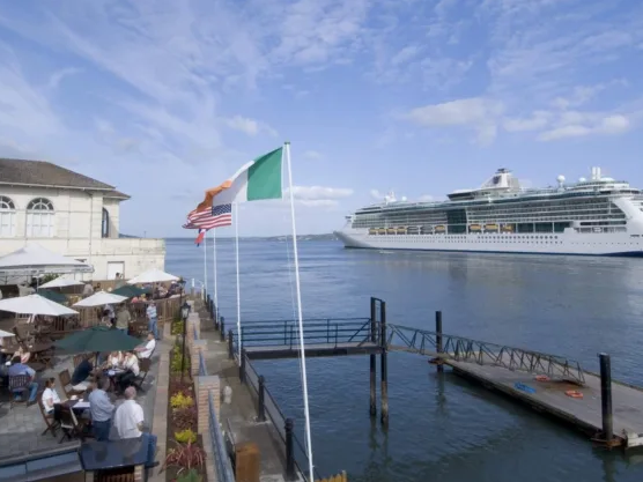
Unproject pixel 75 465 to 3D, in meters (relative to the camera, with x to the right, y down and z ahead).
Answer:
(-2.60, 2.38, 5.13)

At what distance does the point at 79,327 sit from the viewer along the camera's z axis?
16.3m

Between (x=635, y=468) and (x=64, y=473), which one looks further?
(x=635, y=468)

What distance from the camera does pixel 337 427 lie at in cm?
1618

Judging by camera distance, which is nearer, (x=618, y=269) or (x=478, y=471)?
(x=478, y=471)

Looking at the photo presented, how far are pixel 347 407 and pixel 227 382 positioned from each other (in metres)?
6.94

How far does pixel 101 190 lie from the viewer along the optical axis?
91.3ft

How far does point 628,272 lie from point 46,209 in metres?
68.6

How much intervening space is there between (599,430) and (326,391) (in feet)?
31.1

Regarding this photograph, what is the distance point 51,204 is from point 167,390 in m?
21.0

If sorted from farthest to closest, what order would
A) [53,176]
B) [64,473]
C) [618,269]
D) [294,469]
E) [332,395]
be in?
[618,269] → [53,176] → [332,395] → [294,469] → [64,473]

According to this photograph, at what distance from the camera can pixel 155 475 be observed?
692cm

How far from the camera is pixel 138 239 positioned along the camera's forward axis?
29342mm

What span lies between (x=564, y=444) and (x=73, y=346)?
45.9 feet

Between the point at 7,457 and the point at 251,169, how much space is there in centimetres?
542

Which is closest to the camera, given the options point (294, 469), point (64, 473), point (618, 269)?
point (64, 473)

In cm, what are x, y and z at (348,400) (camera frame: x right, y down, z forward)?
(103, 611, 1877)

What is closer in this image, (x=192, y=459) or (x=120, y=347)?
(x=192, y=459)

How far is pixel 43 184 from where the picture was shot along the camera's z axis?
26.0 meters

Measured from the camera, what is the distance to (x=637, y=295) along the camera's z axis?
46.4m

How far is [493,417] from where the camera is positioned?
17.3 metres

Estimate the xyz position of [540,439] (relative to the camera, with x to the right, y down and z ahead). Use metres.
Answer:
(6.80, 6.18, 15.38)

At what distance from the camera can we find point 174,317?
19.4 meters
